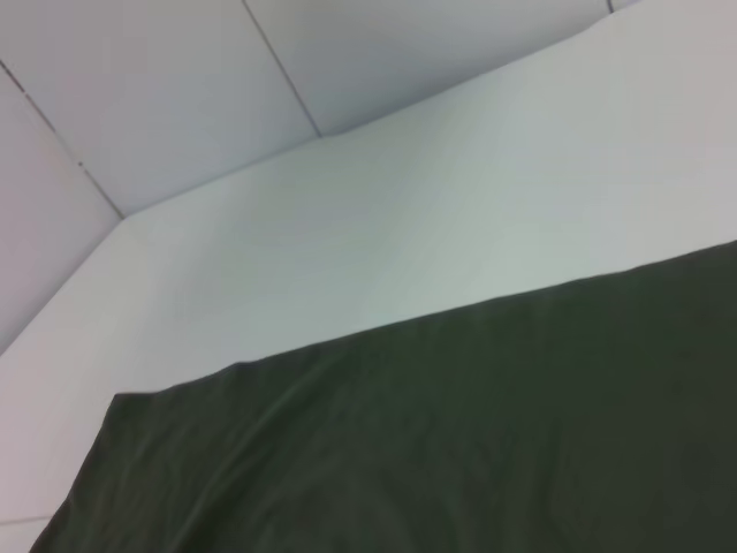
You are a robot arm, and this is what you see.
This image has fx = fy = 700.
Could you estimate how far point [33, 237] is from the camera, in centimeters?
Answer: 98.6 cm.
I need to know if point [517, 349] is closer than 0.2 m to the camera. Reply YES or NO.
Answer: NO.
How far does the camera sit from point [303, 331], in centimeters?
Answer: 57.6 cm.
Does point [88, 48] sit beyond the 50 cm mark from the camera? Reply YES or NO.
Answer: YES.
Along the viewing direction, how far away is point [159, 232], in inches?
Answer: 38.6 in.
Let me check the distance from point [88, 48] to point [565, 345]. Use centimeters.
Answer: 80.4 cm.
